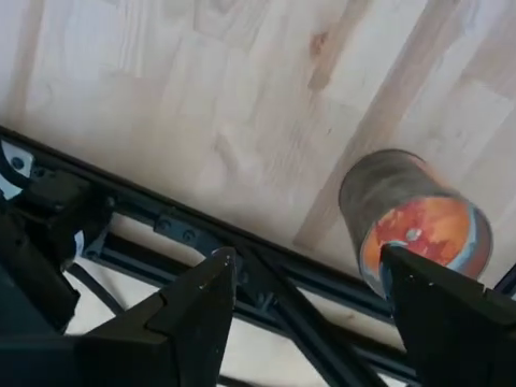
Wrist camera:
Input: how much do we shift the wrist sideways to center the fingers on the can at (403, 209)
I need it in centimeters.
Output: 6.3 cm right
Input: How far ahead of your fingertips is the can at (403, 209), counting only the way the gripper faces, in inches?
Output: about 3.4 in
